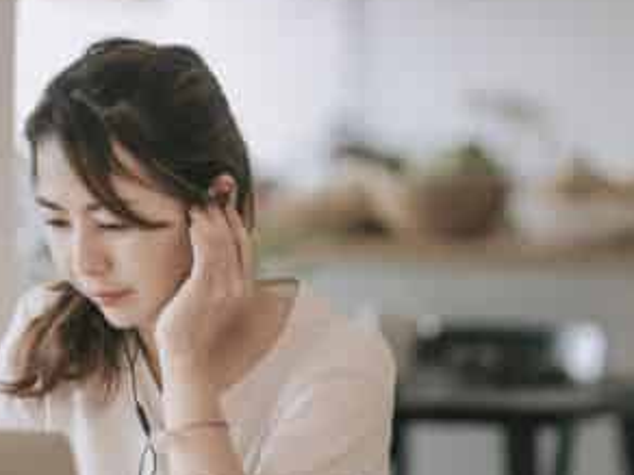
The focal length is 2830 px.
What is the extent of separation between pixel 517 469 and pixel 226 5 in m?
5.17

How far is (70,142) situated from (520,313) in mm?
3297

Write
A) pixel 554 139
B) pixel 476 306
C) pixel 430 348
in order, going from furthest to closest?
pixel 554 139
pixel 476 306
pixel 430 348

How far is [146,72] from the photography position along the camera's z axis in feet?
7.05

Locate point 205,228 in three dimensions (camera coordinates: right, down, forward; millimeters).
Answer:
(-82, -6, 2096)

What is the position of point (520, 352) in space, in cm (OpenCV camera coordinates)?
(31, 18, 437)

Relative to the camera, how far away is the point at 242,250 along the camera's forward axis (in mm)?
2139

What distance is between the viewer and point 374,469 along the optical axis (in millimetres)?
2149

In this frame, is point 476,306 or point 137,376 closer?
point 137,376

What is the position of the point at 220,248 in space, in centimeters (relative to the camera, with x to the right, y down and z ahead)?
(-7, 1, 210)

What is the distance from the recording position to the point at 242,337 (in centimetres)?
224

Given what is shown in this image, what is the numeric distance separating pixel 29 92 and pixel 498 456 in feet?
5.88

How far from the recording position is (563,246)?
17.3 ft

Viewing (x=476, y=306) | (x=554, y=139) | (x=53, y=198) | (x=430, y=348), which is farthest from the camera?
(x=554, y=139)

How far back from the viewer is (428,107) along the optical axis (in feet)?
29.1

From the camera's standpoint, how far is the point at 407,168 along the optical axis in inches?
218

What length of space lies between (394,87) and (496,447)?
3.65 meters

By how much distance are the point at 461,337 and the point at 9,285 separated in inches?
63.8

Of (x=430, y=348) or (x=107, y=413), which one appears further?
(x=430, y=348)

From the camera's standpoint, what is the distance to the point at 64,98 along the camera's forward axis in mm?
2112

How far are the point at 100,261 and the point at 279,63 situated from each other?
6930 millimetres

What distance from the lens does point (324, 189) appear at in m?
5.52

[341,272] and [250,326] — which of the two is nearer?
[250,326]
